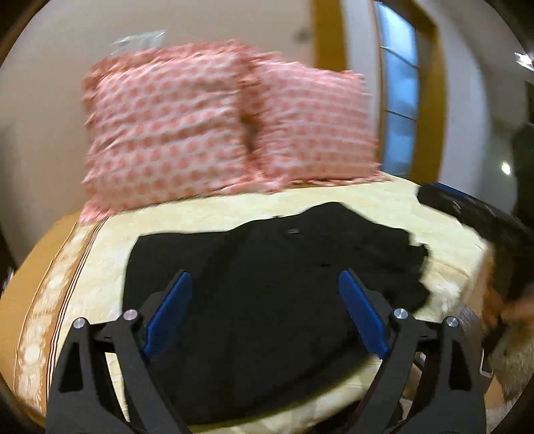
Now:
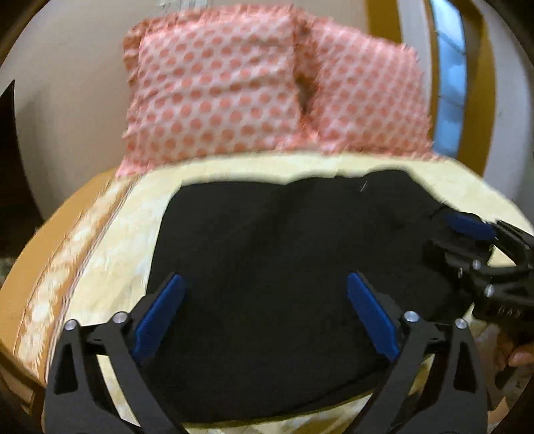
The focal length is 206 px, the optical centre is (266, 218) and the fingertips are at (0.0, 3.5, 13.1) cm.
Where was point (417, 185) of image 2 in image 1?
[353, 214]
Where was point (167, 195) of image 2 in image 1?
[127, 242]
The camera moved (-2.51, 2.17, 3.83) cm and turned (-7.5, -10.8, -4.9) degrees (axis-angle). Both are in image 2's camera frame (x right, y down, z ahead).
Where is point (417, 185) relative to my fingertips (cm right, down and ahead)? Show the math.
Same point in image 1: (353, 214)
Lens distortion: too large to triangulate
Depth ≈ 21.1 cm
Right of the camera ≈ 19.6 cm
Down from the camera ≈ -4.2 cm
From the fingertips = (right, down, depth) − fingertips = (19.6, -4.2, 21.1) − (0.0, 3.5, 13.1) = (19.6, -7.7, 8.0) cm
Between the fingers? no
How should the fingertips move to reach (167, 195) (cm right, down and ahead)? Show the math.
Same point in image 1: (127, 242)
Lens distortion: too large to triangulate
Depth ≈ 29.7 cm
Right of the camera ≈ -15.7 cm
Down from the camera ≈ -3.6 cm
From the fingertips = (right, down, depth) − fingertips = (-15.7, -3.6, 29.7) − (0.0, 3.5, 13.1) = (-15.7, -7.1, 16.6) cm
Between the fingers? no
